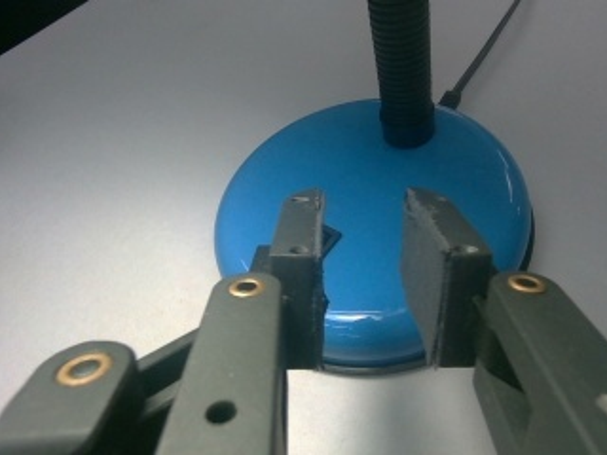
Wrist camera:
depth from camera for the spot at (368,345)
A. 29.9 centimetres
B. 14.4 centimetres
B.

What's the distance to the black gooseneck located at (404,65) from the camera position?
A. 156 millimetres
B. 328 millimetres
A.

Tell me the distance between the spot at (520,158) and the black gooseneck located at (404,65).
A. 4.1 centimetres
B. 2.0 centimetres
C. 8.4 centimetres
C.

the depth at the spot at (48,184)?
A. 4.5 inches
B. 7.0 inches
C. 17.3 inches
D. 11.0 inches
D.

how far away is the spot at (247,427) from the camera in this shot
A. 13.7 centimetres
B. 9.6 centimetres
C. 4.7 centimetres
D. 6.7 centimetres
C.

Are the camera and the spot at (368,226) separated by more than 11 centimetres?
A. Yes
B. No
A.

